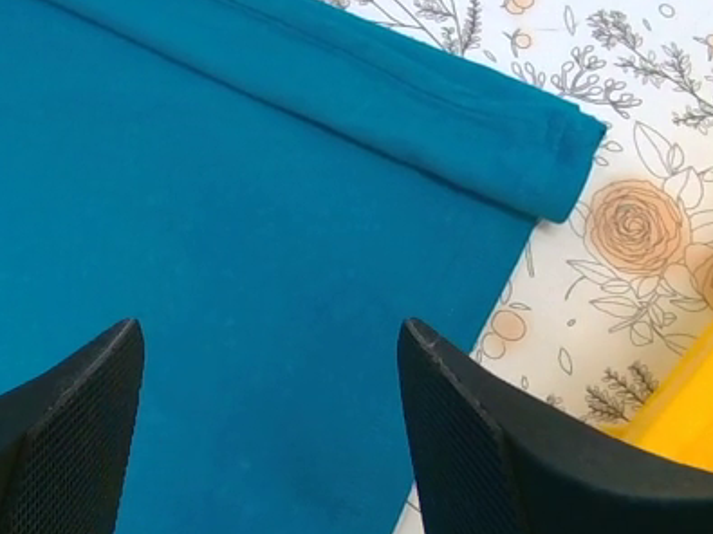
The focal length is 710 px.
**Question:** How far are pixel <591, 468> and pixel <143, 271> from each other (inches)? Use a full sentence.
**Answer:** distance from pixel <591, 468> to pixel <143, 271> is roughly 8.5 inches

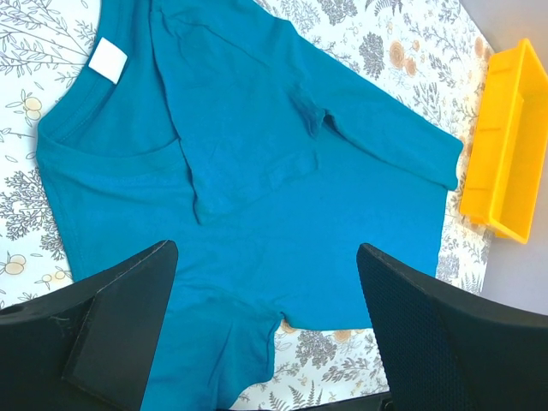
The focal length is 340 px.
**Question:** How far are pixel <145, 127> and pixel <469, 211> from each other (inches)? Use a full sentence.
**Answer:** distance from pixel <145, 127> to pixel <469, 211> is roughly 24.4 inches

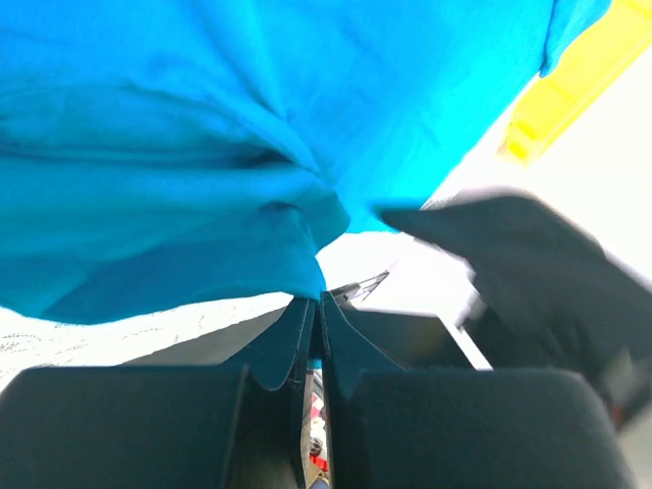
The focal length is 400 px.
**Question:** How far are pixel <31, 170> and pixel <334, 63> from each other (inches)? Use a full sentence.
**Answer:** distance from pixel <31, 170> to pixel <334, 63> is roughly 4.6 inches

